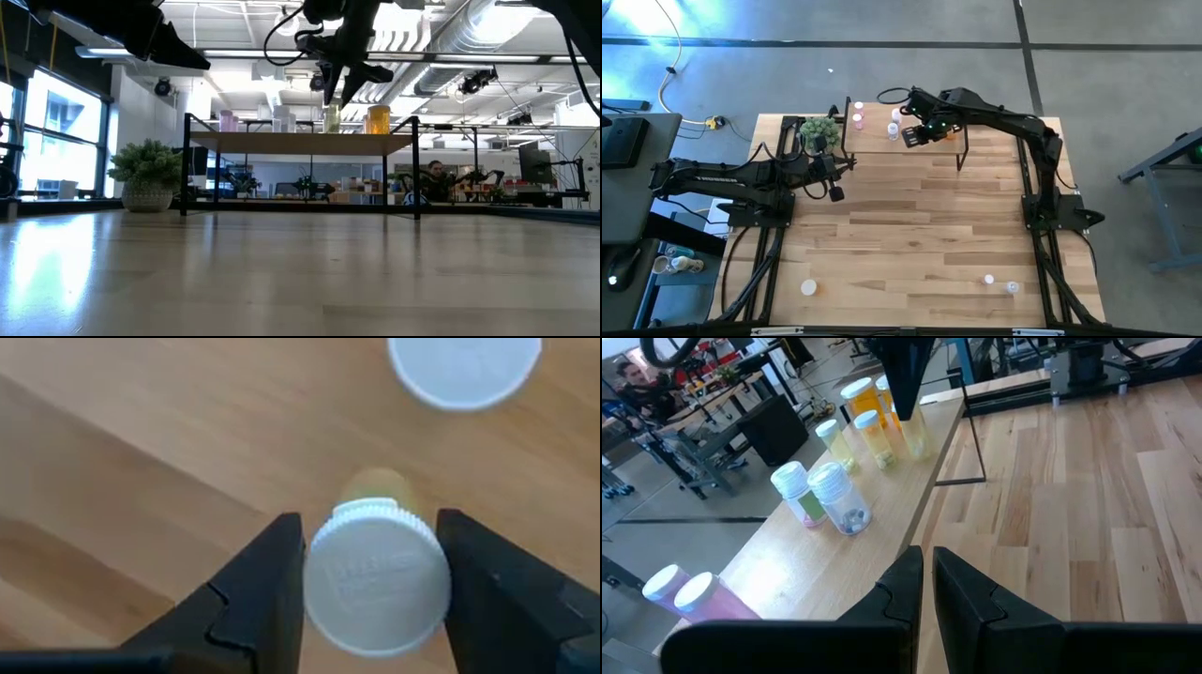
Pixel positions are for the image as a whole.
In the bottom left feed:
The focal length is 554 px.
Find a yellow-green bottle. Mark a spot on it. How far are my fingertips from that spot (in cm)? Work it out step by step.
Where the fingertips would meet: at (375, 535), depth ≈ 10.9 cm
Yellow-green bottle: at (375, 579), depth ≈ 9.5 cm
Ahead = object depth − fingertip depth = 9.5 − 10.9 = -1.4 cm
Right of the fingertips ≈ -0.1 cm
Down from the fingertips ≈ 0.5 cm
Distance = √(ahead² + right² + down²) = √((-1.4)² + (-0.1)² + 0.5²) = 1.5 cm
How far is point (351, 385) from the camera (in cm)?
16.0
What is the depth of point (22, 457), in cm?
34.0
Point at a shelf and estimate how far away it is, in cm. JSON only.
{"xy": [108, 404], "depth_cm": 17.2}
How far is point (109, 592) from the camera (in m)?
0.336
